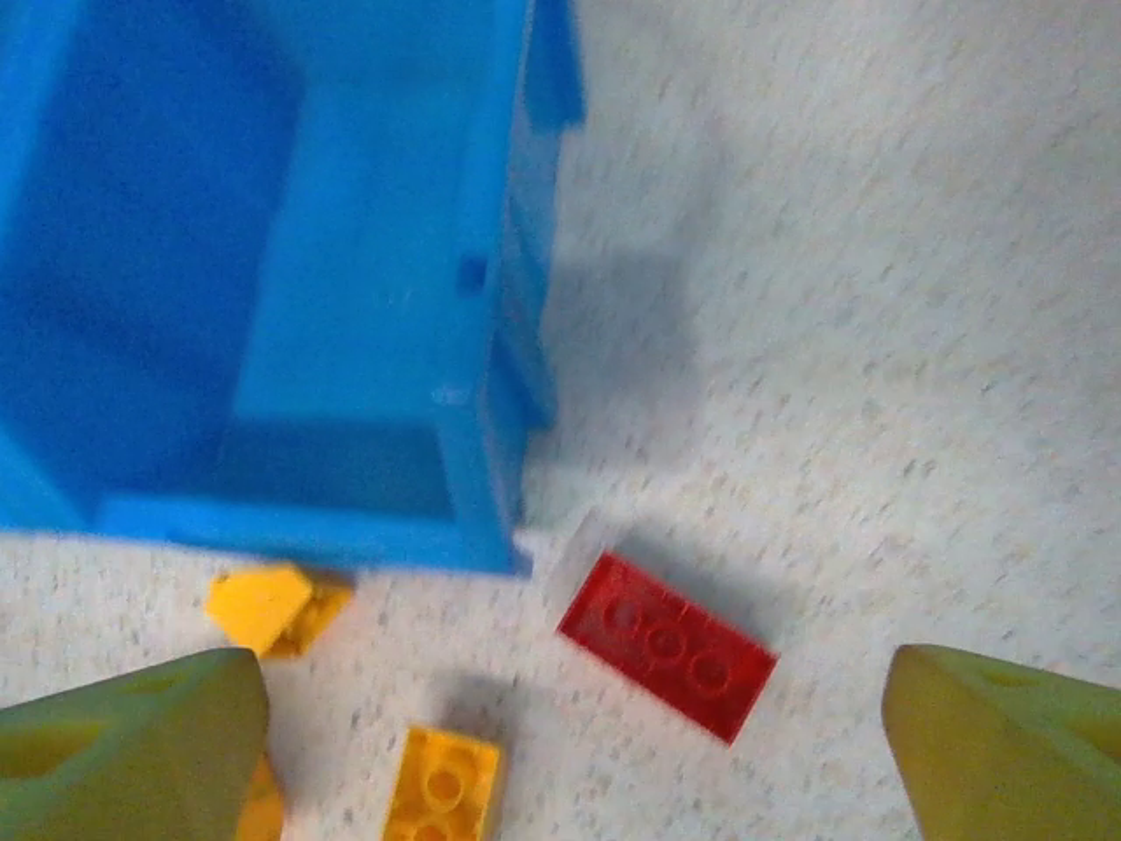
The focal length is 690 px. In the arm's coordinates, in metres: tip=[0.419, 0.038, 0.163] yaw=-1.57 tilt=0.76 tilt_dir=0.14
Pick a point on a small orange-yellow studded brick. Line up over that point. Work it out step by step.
Small orange-yellow studded brick: pixel (449, 778)
Going straight down, the gripper lands at: (625, 655)
Offset right in the image: about -0.057 m
Offset up in the image: about -0.038 m
Image right, in the arm's axes = (cos(yaw), sin(yaw)) = (cos(-1.57), sin(-1.57)) = (0.001, -1.000)
Image up, in the arm's axes = (-sin(yaw), cos(yaw)) = (1.000, 0.001)
Move = offset right * image right + offset up * image up = -0.057 * (0.001, -1.000) + (-0.038) * (1.000, 0.001) = (-0.038, 0.057) m
New position = tip + move = (0.419, 0.038) + (-0.038, 0.057) = (0.381, 0.095) m
Length of the move = sqrt((-0.038)^2 + 0.057^2) = 0.069 m
Already lined up (within 0.02 m)? 0.069 >= 0.02, so no
